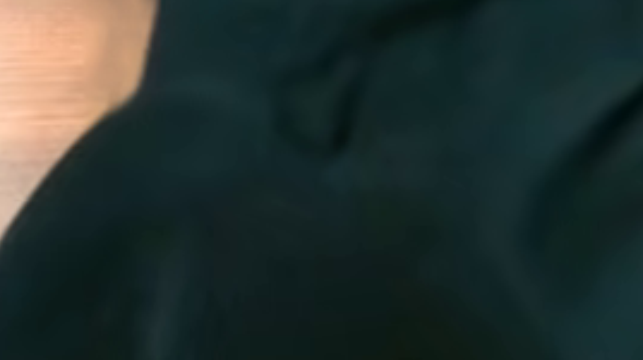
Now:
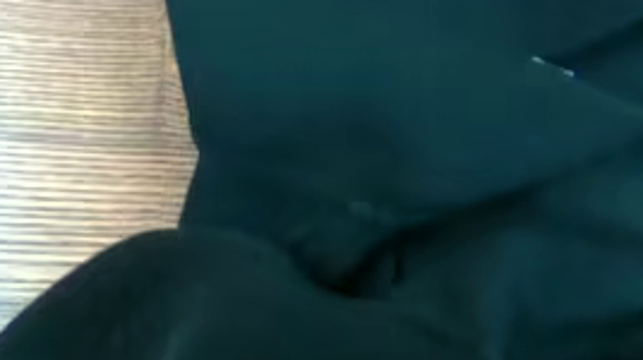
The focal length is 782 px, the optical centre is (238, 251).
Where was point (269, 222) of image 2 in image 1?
[225, 46]
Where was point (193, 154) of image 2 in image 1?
out of view
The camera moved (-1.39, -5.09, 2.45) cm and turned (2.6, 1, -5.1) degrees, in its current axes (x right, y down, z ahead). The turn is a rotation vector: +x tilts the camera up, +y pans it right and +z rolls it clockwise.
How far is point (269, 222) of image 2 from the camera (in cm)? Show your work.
Match in image 1: (225, 46)
Lens distortion: small
Corrected for the turn = (225, 46) rotated by (-2.6, -1, 5.1) degrees = (228, 82)
Disparity in y = 82 − 222 = -140 px
Pixels from centre = 82 − 251 = -169 px
Depth = (focal length × move down − pixels from centre × move ahead) ÷ disparity = (782 × (-5.09) − (-169) × 2.45) ÷ (-140) = (-3980.38 − (-414.05)) ÷ (-140) = -3566.33 ÷ (-140) = 25.5 cm
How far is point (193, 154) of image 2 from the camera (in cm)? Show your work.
Match in image 1: out of view, so can't triangulate
Depth ≈ 26.0 cm
